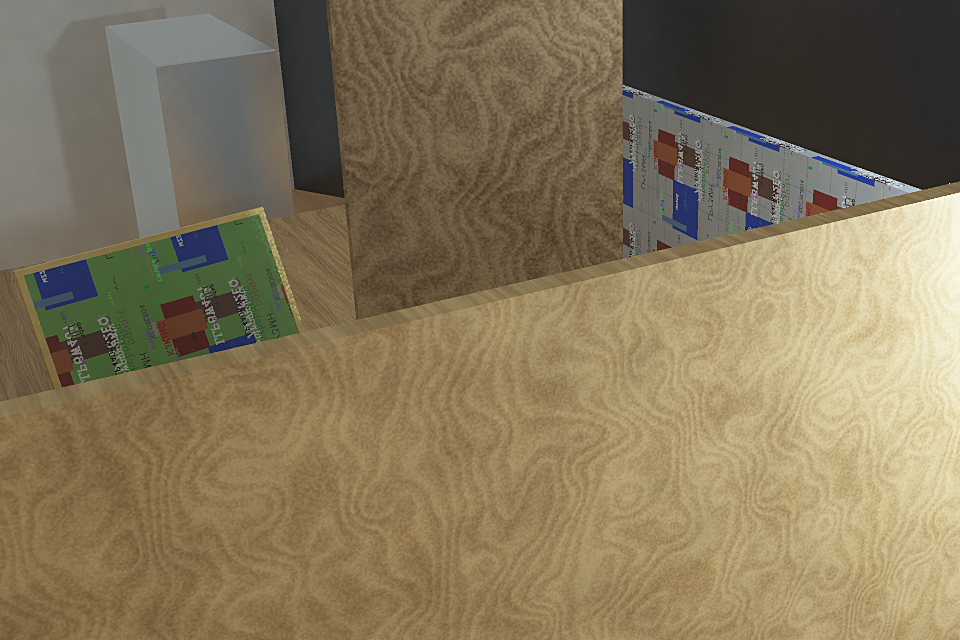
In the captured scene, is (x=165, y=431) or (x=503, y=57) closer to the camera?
(x=165, y=431)

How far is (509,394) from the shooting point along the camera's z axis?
0.82 meters

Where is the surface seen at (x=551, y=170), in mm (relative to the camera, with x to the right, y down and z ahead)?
(64, -133, 1119)

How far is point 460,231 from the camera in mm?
1148

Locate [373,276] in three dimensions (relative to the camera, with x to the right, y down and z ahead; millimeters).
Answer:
(-99, -41, 1172)

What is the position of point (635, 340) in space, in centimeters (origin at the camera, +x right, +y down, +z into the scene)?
(10.6, 1.4, 85.5)

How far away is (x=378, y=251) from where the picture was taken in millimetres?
1161

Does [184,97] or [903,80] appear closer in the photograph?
[184,97]

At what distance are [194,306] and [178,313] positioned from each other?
0.079ft

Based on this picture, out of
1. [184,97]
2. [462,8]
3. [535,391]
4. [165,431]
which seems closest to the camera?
[165,431]

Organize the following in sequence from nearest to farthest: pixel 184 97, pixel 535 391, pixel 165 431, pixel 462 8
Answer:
pixel 165 431, pixel 535 391, pixel 462 8, pixel 184 97

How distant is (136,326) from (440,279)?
611mm

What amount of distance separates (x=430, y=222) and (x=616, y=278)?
350 millimetres

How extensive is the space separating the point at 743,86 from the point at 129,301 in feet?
8.13

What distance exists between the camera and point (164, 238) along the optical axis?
1660mm

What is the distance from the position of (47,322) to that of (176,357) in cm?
16.8

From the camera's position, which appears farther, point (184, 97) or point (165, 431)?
point (184, 97)

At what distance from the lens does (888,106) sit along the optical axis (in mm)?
3451

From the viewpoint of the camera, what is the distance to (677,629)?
0.97 meters

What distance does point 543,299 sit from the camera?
0.81m

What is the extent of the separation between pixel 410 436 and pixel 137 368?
90.5cm

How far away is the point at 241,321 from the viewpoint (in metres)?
1.70

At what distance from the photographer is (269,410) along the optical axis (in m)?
0.75
